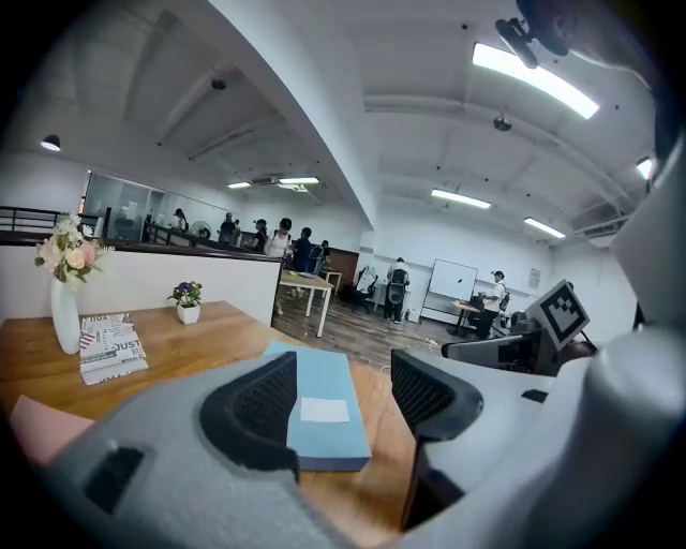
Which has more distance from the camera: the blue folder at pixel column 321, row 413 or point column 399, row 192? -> point column 399, row 192
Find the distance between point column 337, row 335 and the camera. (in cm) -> 230.6 centimetres
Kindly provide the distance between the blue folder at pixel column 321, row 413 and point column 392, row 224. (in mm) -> 4595 millimetres
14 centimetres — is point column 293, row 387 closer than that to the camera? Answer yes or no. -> yes
